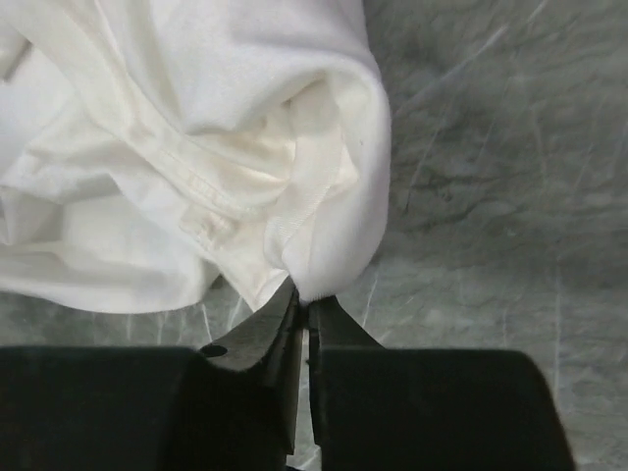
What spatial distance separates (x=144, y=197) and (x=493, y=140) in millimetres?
180

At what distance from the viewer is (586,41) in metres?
0.148

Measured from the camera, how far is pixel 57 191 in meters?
0.246

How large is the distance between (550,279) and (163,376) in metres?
0.187

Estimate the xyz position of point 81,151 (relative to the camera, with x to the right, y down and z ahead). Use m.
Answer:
(-0.143, -0.049, 0.228)

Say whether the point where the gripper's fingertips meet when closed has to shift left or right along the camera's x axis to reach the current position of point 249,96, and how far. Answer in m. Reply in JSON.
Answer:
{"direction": "left", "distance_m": 0.019}

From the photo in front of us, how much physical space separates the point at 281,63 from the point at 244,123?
1.04 inches

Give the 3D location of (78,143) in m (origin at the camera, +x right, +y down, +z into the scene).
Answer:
(-0.146, -0.054, 0.228)

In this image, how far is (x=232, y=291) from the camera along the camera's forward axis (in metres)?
0.246

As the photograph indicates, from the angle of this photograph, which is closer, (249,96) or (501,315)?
(249,96)

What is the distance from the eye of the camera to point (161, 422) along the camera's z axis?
0.030 m

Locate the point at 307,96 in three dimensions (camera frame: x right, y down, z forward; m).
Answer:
(-0.005, -0.050, 0.140)

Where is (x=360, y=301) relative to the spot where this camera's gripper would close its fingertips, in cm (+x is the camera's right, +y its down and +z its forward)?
(2.7, 1.9, 6.5)

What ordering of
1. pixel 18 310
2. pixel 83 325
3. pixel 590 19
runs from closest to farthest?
pixel 590 19, pixel 83 325, pixel 18 310

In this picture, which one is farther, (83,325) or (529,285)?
(83,325)

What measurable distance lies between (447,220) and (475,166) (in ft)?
0.092

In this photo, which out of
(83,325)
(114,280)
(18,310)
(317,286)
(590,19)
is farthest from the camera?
(18,310)

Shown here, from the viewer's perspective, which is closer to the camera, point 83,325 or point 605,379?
point 605,379

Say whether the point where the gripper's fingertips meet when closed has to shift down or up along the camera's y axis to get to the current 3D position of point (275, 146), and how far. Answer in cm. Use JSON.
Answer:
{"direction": "up", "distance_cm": 5.8}

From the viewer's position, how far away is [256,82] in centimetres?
12.8

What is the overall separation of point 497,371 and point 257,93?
0.392 feet

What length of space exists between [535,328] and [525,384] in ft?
0.585

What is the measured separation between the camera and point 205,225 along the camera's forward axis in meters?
0.203

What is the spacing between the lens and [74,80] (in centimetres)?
20.8

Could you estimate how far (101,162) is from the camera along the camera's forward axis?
223mm

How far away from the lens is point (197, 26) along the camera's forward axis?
138 mm

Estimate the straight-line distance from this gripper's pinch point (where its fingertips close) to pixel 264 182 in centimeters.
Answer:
5.7
